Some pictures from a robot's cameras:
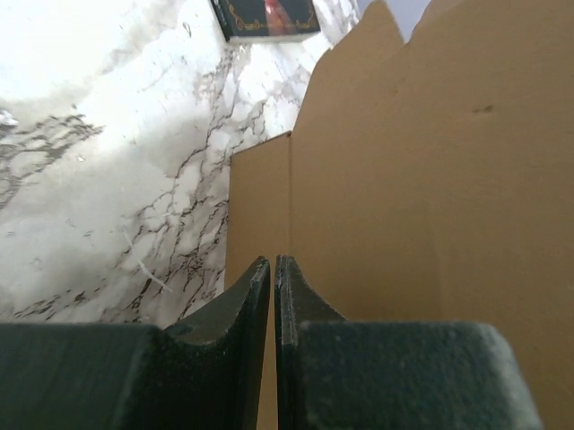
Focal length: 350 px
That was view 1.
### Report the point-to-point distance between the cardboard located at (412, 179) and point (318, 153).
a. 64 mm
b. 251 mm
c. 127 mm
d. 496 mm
a

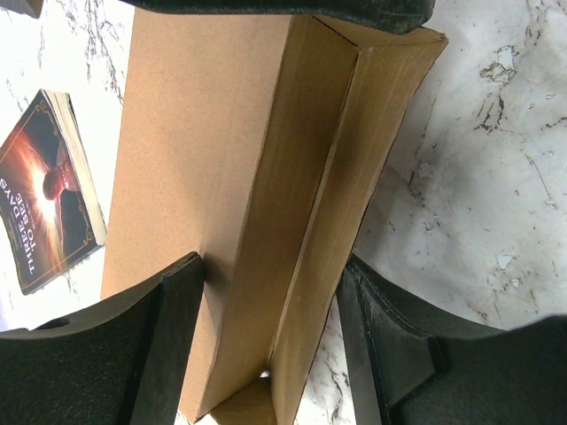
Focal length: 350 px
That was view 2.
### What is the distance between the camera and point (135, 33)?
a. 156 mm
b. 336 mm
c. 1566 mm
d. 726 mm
a

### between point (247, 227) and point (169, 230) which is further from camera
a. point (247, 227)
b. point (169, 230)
b

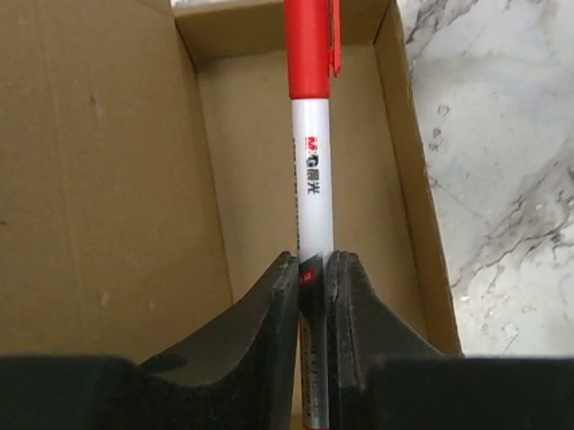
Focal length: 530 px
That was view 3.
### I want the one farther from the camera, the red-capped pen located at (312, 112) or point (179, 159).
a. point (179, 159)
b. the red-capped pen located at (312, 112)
a

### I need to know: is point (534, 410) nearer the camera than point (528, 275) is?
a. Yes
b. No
a

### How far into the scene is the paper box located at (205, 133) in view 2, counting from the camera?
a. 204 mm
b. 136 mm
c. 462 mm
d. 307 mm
b

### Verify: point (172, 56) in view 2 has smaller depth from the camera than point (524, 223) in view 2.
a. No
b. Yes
a

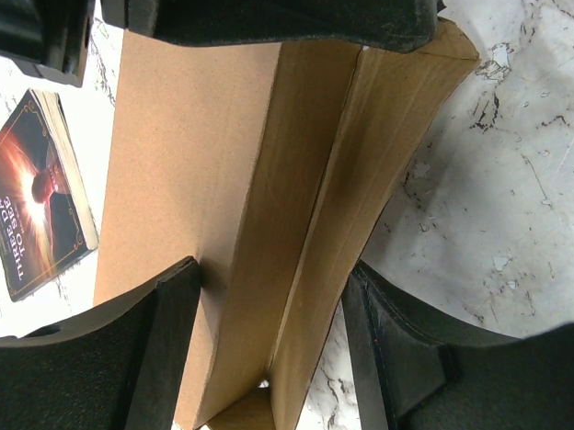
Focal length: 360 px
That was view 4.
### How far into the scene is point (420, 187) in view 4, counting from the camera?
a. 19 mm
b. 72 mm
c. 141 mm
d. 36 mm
c

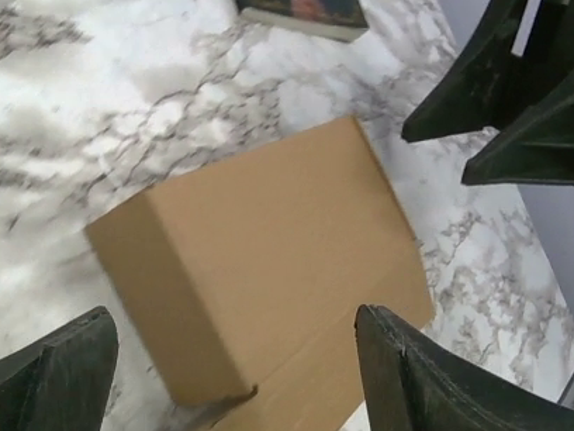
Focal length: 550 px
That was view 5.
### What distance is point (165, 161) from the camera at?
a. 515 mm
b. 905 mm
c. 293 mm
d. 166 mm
c

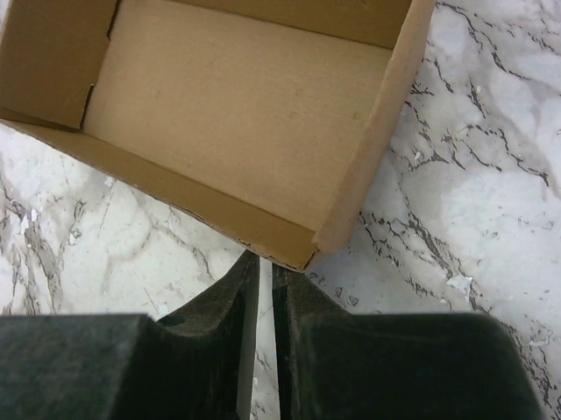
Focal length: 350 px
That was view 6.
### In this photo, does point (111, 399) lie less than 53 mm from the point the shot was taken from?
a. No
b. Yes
b

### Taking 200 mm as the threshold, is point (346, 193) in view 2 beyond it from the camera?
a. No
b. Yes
a

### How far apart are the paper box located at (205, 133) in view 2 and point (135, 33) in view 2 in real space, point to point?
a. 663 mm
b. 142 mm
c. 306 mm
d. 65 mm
d

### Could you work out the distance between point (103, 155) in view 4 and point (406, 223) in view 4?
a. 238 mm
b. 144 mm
a

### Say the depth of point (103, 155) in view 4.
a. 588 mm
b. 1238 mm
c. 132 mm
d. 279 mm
d

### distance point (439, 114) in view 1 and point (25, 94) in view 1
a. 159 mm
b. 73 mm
a

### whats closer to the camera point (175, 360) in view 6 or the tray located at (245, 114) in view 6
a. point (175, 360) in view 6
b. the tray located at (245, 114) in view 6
a

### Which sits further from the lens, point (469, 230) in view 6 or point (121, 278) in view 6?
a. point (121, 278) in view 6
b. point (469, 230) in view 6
a

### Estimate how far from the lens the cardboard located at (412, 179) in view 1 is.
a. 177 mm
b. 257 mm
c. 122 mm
c

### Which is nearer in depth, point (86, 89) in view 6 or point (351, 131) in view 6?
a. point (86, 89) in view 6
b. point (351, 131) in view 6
b

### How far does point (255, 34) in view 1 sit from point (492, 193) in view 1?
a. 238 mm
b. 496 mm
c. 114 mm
a

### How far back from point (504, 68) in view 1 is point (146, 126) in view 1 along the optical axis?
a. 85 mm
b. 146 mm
a

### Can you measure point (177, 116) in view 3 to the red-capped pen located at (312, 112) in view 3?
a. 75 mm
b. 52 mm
a

